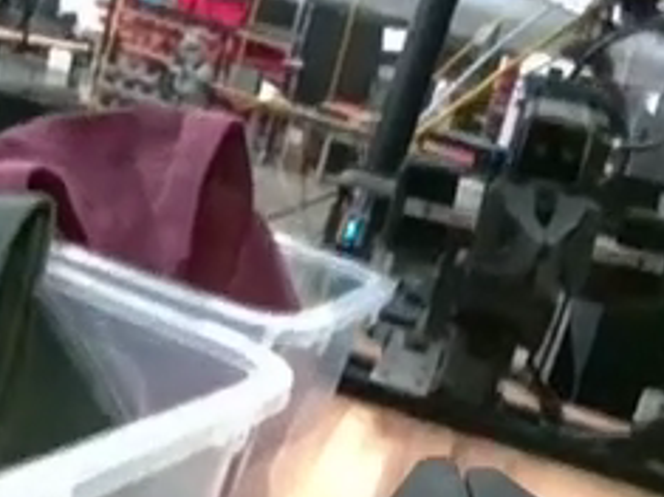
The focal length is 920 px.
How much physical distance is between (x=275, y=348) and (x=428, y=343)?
45.7cm

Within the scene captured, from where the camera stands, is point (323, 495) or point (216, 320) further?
point (323, 495)

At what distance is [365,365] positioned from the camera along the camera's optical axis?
33.27 inches

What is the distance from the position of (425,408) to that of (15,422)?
0.515 meters

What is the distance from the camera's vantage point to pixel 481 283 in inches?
28.74

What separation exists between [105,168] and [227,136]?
0.236 feet

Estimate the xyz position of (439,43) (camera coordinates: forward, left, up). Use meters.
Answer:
(1.212, -0.141, 0.262)

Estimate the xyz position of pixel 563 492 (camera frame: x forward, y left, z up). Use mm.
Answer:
(718, -188, -198)

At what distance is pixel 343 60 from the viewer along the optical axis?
4853 mm

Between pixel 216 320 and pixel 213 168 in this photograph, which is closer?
pixel 216 320

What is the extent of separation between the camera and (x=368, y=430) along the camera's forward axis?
74.3cm

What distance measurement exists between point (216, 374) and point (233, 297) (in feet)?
0.489

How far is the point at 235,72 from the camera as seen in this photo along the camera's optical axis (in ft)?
16.097

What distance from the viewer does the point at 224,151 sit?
0.545 metres

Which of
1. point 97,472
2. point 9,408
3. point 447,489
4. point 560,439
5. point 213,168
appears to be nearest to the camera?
point 447,489

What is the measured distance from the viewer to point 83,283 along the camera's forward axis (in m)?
0.389

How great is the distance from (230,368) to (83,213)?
0.197 meters

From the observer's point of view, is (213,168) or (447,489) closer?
(447,489)

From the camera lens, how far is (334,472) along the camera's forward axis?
644 millimetres

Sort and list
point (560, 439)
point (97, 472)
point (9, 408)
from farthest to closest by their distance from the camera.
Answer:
point (560, 439), point (9, 408), point (97, 472)

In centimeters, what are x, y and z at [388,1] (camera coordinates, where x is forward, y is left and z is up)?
(479.8, -29.7, 124.5)

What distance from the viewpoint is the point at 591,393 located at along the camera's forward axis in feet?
3.704

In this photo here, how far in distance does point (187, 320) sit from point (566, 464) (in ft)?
1.636
